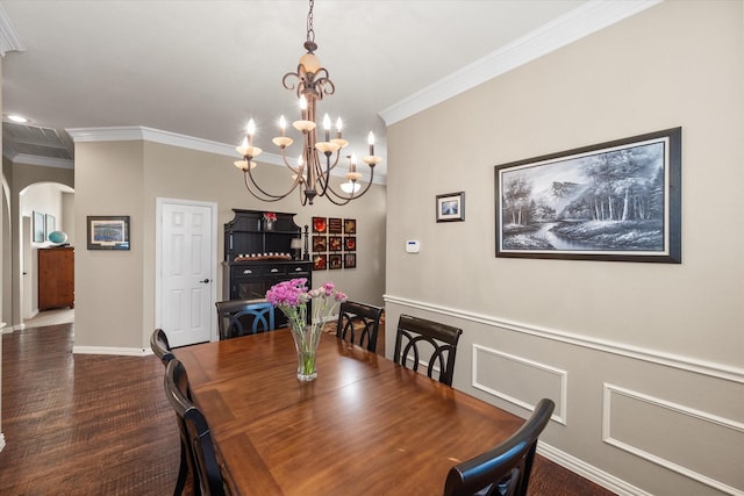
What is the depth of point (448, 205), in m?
2.65
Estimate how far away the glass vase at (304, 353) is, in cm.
155.1
